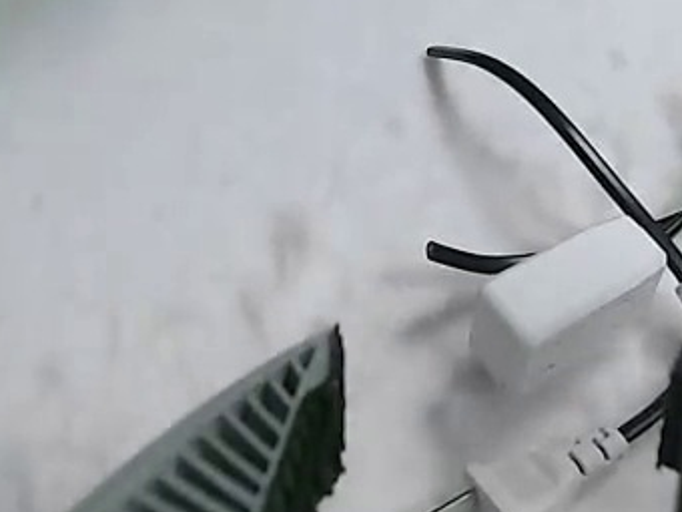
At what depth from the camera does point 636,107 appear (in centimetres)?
24.9

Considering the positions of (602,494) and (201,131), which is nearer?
(602,494)

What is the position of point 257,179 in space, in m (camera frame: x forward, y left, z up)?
(0.253, 0.023, 0.021)

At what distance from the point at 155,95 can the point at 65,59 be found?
34 millimetres

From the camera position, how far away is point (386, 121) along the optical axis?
0.256 m

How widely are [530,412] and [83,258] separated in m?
0.124

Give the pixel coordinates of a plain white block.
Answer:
[566, 298]

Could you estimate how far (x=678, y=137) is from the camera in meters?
0.243

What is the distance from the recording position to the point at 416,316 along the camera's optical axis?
23.0cm

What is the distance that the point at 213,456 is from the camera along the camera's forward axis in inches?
4.18

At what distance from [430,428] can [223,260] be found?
0.070 meters

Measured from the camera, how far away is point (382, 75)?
263 mm

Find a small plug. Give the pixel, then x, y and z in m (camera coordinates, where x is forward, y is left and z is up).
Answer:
[508, 500], at (0.198, -0.036, -0.052)

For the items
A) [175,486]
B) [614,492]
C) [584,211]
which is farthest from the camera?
[584,211]

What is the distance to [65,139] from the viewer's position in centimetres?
26.7

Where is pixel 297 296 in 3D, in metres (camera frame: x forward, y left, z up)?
(0.236, 0.011, -0.010)

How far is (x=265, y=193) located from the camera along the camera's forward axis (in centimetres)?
25.1

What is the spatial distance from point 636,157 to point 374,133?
72 mm

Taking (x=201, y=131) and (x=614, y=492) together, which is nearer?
(x=614, y=492)
